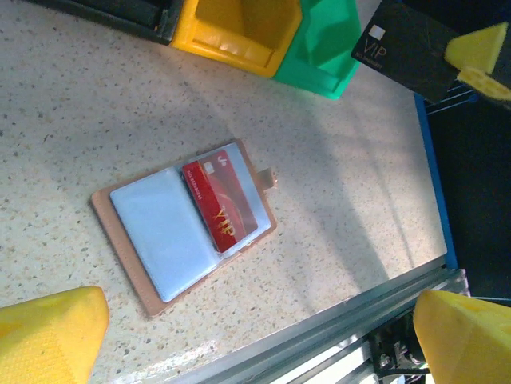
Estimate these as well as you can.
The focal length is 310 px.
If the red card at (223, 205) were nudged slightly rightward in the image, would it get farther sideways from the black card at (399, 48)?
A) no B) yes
A)
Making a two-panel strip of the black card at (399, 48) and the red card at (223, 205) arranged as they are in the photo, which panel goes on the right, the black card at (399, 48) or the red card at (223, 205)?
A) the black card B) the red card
A)
